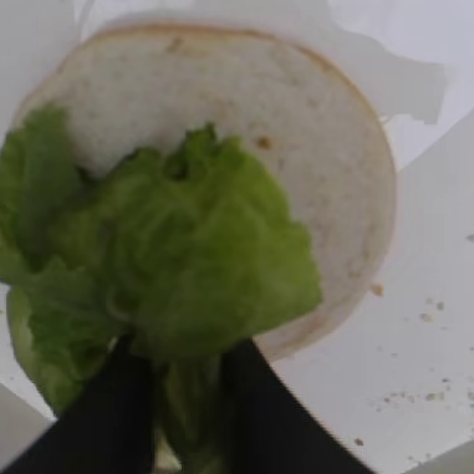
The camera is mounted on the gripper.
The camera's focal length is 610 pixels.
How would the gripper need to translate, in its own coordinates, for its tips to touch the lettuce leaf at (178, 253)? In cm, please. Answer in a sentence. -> Measured from the fingertips in the gripper frame, the lettuce leaf at (178, 253) lies 0.2 cm to the left, 3.0 cm up and 0.5 cm back.
